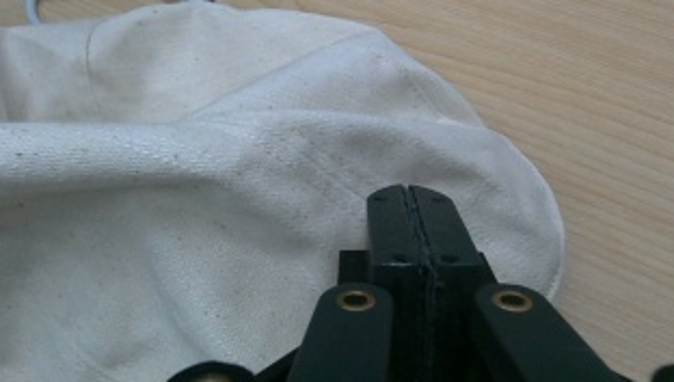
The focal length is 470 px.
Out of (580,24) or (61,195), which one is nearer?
(61,195)

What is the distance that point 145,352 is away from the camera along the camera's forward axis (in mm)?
161

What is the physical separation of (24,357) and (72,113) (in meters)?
0.103

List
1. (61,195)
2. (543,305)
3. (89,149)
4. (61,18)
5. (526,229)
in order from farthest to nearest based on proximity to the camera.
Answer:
(61,18) > (526,229) > (61,195) > (89,149) > (543,305)

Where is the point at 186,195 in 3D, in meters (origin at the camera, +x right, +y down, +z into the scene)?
(-0.040, 0.001, 0.129)

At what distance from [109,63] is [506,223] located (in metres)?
0.184

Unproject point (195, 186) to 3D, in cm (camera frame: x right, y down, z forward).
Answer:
(-3.6, -0.1, 12.3)

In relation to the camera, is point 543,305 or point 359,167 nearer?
point 543,305

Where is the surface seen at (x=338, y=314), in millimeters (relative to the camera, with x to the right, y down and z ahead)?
(0, 18, 69)

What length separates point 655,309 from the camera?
15.0 cm

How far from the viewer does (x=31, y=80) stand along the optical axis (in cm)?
21.6

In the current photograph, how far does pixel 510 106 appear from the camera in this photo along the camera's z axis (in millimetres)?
205

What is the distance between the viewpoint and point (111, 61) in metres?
0.218

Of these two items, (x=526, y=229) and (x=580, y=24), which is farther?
(x=580, y=24)

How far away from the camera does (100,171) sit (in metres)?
0.115

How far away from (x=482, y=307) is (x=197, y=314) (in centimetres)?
9.5

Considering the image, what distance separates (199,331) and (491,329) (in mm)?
100

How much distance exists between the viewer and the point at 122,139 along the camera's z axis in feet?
0.380

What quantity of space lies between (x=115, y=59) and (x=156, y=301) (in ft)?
0.397

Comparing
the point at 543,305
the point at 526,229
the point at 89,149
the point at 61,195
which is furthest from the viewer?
the point at 526,229

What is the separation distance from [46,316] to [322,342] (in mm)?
145

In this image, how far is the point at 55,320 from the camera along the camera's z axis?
0.546ft

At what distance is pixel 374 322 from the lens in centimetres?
6.6
